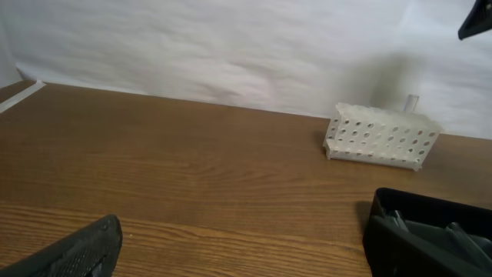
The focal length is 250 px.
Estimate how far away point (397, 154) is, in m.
0.465
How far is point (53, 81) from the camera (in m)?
0.651
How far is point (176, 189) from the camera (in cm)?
36.4
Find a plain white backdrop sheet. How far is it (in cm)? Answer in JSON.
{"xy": [287, 56], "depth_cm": 58.0}
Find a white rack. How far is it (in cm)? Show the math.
Position in the image: (374, 135)
Endpoints: (328, 130), (432, 144)
Size in pixels = √((432 - 328)² + (144 - 130)²) = 105 px
Actual size ≈ 18.4 cm
Distance from the camera = focal length × actual size / size in pixels = 250 × 18.4 / 105 = 43.8 cm
